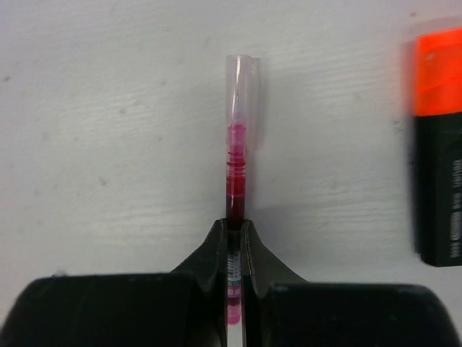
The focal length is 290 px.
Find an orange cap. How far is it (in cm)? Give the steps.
Pixel: (438, 50)
Edges: (438, 32), (438, 114)
Apparent span = 114 - 32 = 82 px
True span ≈ 3.1 cm
Distance from the camera = focal length × true span / apparent span = 290 × 3.1 / 82 = 11.0 cm
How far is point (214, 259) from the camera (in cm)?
8.9
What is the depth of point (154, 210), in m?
0.157
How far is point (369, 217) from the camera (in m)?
0.143
